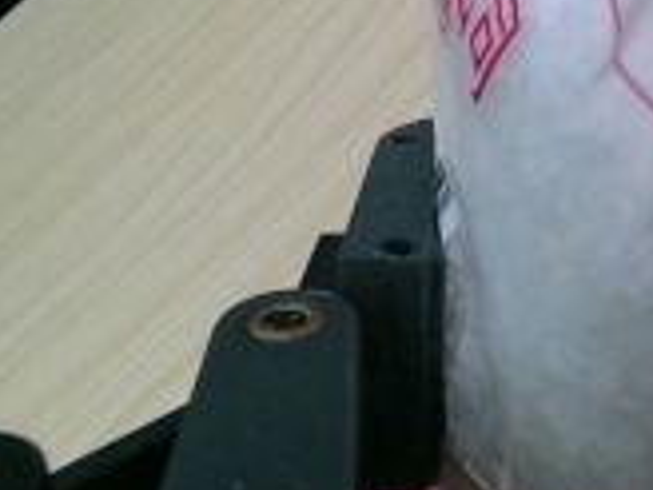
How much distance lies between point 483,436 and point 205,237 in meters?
0.229

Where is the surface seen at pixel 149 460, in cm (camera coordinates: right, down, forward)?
(-1.4, 1.7, 7.6)

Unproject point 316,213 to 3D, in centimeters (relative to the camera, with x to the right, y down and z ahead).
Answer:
(-0.2, -1.0, 27.5)

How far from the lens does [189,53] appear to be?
373mm

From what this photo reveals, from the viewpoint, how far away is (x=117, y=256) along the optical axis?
32.4 cm

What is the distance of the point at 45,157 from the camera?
1.286ft

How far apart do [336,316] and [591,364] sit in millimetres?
23

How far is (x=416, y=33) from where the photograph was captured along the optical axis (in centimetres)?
29.5

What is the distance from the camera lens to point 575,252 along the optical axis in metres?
0.066

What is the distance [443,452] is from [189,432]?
31mm

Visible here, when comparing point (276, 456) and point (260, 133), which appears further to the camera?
point (260, 133)

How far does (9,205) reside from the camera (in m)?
0.386

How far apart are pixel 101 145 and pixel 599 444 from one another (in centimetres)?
32.8

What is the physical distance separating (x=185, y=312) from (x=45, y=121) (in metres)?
0.164

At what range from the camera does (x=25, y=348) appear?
1.064ft

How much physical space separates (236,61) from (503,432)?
0.290 metres

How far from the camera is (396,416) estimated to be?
8.5 centimetres

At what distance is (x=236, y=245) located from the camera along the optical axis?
290 mm

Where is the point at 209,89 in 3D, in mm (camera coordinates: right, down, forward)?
(-43, -60, 349)

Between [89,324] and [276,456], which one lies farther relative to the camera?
[89,324]
